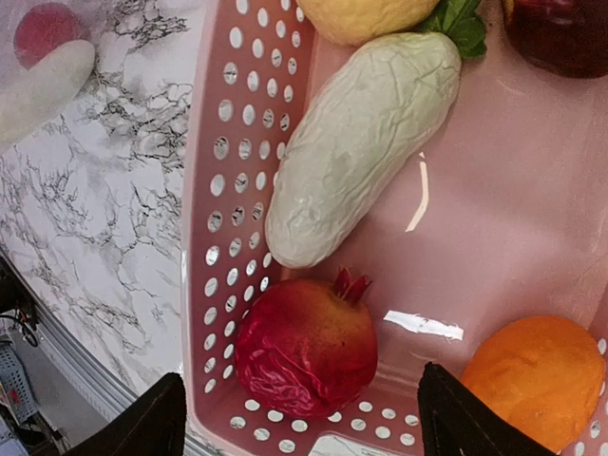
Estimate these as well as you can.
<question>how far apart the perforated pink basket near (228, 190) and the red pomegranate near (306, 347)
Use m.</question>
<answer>~0.072 meters</answer>
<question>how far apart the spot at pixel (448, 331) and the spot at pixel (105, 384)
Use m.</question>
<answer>~0.420 meters</answer>
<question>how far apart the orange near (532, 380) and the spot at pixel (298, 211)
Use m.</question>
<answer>~0.123 meters</answer>
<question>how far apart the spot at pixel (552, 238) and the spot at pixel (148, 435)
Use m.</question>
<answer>~0.187 meters</answer>
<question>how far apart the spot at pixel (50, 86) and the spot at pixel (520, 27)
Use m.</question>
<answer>~0.332 meters</answer>
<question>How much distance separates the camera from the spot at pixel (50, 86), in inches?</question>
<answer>~8.5 inches</answer>
